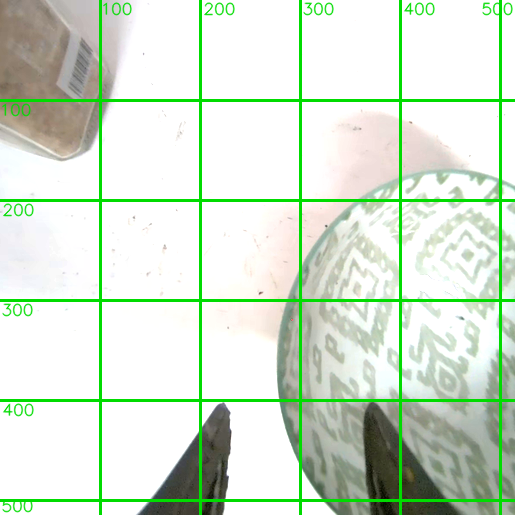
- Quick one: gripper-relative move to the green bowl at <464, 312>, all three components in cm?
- right: 8.3cm / up: 0.0cm / forward: 5.0cm
